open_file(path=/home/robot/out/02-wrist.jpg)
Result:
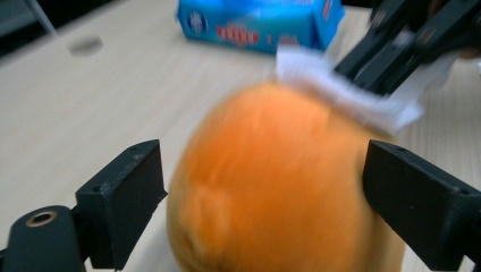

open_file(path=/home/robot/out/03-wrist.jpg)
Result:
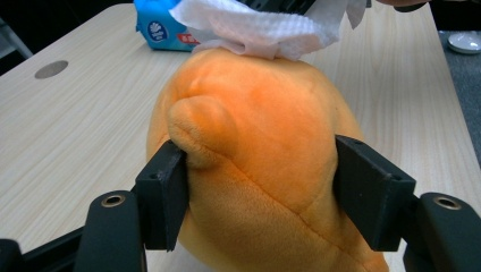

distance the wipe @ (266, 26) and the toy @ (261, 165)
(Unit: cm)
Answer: 6
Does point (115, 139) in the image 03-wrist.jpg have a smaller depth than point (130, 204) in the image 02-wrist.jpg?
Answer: No.
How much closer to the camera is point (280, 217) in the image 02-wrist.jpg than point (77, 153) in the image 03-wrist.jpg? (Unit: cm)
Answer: 16
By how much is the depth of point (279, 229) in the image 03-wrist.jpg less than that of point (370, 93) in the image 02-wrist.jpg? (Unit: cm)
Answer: 6
